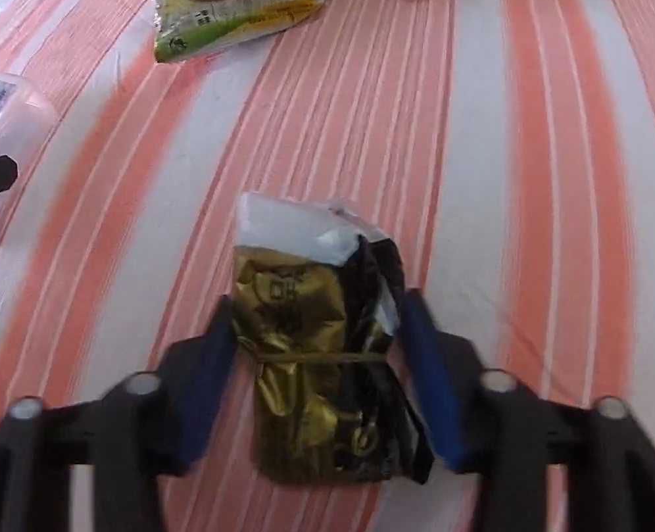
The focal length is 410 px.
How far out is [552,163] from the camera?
0.456 ft

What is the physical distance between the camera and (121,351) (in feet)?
0.435

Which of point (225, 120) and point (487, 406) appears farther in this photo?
point (225, 120)

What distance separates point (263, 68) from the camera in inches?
6.66

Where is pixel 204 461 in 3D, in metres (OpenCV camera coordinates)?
(-0.039, 0.066, 0.118)

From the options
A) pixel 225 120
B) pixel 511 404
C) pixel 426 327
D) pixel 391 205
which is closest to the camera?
pixel 511 404

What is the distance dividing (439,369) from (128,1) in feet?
0.939

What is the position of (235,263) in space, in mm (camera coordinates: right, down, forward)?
(-25, 0, 107)

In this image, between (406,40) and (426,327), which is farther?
(406,40)

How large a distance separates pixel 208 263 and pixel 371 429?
0.264ft

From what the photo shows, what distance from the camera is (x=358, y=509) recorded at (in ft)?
0.359

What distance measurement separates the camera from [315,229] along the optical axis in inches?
4.22

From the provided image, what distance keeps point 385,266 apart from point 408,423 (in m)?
0.044

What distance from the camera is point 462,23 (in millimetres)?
168

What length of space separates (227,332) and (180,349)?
1.5 cm

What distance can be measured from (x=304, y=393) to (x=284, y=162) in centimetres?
8.8

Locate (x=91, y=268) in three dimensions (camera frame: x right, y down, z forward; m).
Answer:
(-0.095, 0.004, 0.145)

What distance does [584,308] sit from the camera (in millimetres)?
120

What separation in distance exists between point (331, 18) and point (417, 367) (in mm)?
171

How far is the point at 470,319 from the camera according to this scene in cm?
12.5

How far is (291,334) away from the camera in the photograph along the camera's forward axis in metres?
0.104

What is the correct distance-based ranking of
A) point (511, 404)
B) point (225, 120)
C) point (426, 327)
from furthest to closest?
point (225, 120) → point (426, 327) → point (511, 404)

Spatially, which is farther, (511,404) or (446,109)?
(446,109)
